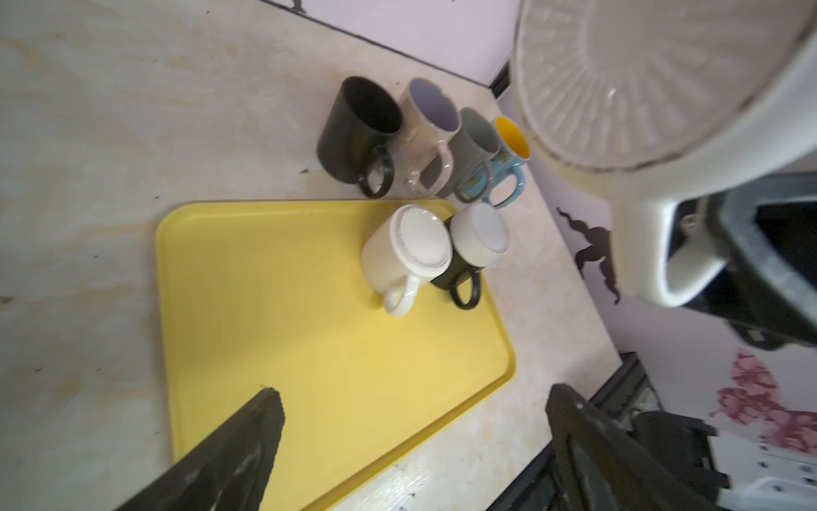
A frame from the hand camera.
Operator: Which way should I push the black mug at [350, 123] to get it farther from the blue mug at [512, 156]: right or left, from the camera's view?
1) right 2) left
Robot: 2
Operator: Taking horizontal pixel position as a number rising toward the right, does the black mug at [350, 123] score higher than the blue mug at [512, 156]?
1) no 2) yes
Robot: 1
